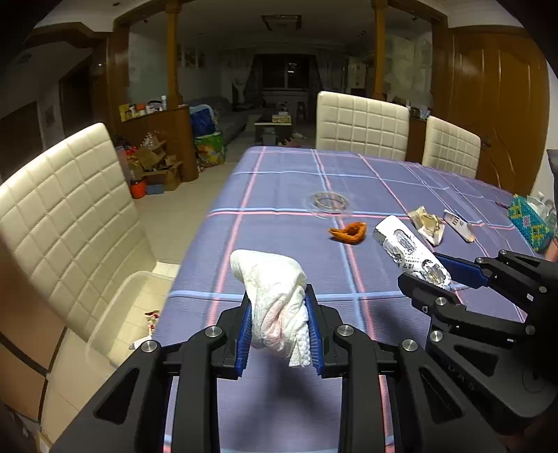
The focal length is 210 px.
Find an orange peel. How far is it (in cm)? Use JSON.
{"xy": [349, 232], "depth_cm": 30.0}
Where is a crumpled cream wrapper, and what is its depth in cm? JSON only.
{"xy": [427, 223], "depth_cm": 30.2}
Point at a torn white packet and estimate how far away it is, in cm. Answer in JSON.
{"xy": [457, 223], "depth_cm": 31.2}
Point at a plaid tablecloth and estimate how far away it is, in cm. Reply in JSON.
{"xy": [279, 174], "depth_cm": 46.7}
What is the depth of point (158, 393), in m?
0.049
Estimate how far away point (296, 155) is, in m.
0.585
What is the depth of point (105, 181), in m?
0.398
